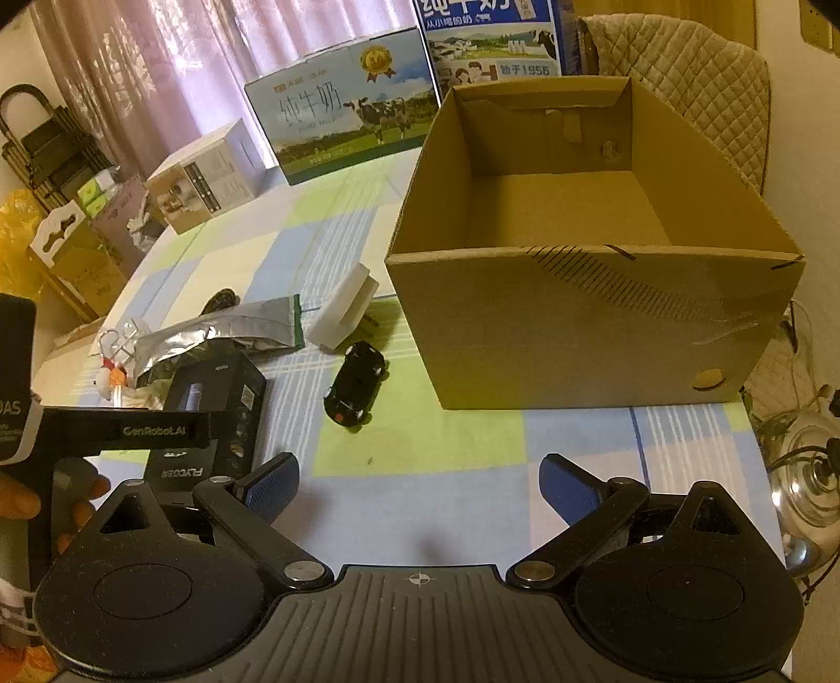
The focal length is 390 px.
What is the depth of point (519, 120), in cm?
37.5
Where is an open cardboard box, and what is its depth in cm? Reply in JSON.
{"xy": [594, 326], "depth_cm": 17.9}
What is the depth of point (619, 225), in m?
0.34
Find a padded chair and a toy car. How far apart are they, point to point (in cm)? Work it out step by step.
Padded chair: pixel (683, 79), depth ≈ 42.3 cm
Toy car: pixel (357, 386), depth ≈ 28.0 cm
Gap in the image plane ≈ 70.8 cm
Depth gap = 42.3 - 28.0 = 14.3 cm
Total distance = √(gap in the image plane² + depth gap²) = √(70.8² + 14.3²) = 72.2 cm
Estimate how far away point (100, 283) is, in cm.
100.0
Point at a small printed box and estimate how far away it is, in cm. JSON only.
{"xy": [205, 182], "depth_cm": 54.9}
